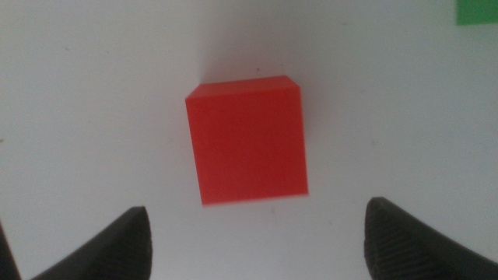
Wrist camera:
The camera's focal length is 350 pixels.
Check whether the camera can see a red cube. Answer yes or no.
Answer:
Yes
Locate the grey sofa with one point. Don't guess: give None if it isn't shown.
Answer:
None
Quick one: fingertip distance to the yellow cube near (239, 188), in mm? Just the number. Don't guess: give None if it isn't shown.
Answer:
None
Where in the image do you see a green cube, and how far from the camera (in mm)? Don't guess: give None if it isn't shown.
Answer:
(475, 12), 180 mm
